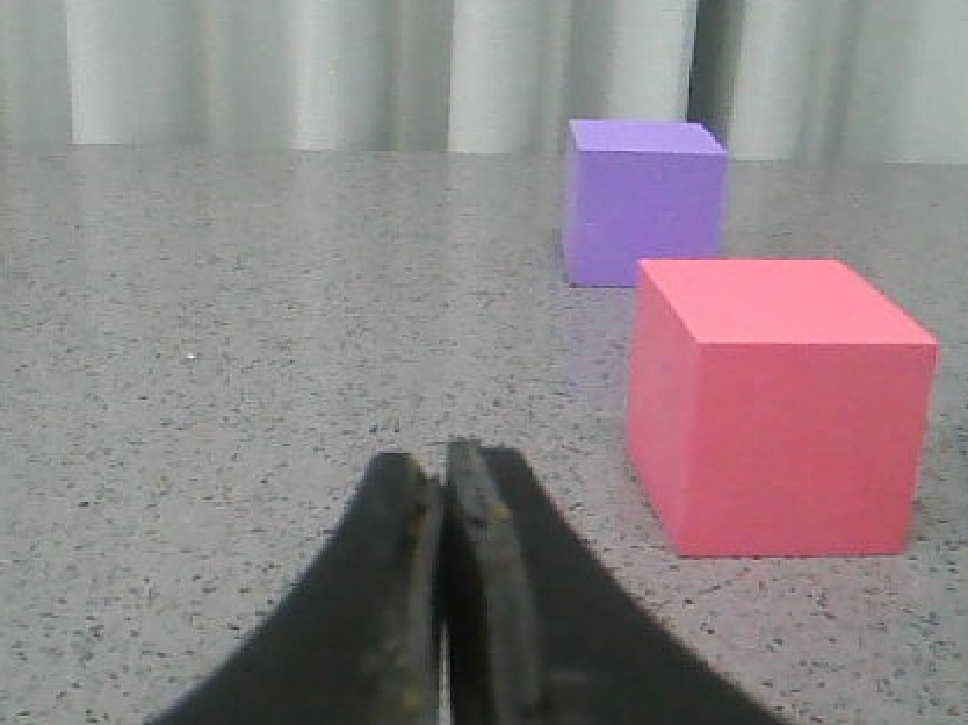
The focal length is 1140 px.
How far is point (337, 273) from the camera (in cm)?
49.2
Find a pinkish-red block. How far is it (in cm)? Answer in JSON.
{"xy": [781, 377], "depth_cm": 27.8}
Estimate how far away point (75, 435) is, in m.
0.349
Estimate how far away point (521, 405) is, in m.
0.375
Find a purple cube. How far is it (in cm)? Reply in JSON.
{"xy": [648, 180], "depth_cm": 46.7}
